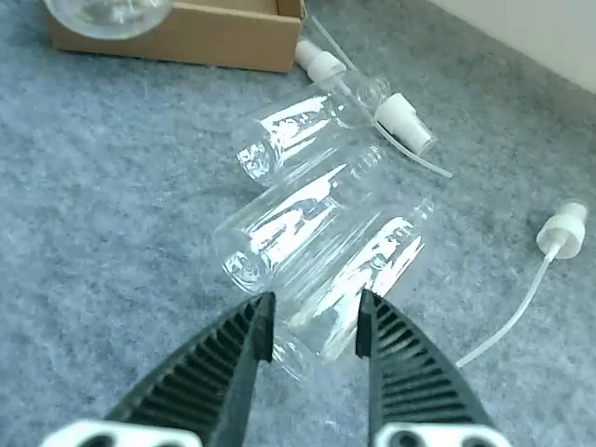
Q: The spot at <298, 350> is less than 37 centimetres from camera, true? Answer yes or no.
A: Yes.
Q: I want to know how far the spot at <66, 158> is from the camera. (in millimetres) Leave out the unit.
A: 221
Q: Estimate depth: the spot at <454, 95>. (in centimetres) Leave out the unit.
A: 32.9
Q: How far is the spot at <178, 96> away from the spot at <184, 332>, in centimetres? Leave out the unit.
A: 15.3
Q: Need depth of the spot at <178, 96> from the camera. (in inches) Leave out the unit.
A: 10.4
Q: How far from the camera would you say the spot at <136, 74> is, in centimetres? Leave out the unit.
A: 26.7
